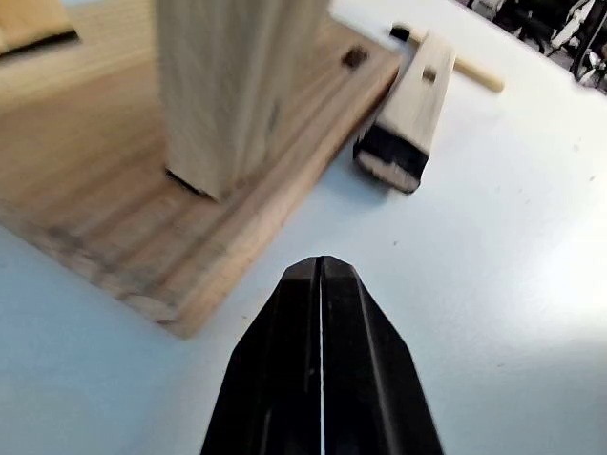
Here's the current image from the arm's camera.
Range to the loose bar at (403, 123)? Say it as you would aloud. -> Seventeen centimetres.
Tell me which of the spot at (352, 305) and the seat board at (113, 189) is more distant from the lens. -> The seat board at (113, 189).
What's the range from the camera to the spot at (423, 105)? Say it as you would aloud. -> Twenty centimetres.
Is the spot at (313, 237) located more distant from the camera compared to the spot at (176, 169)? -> Yep.
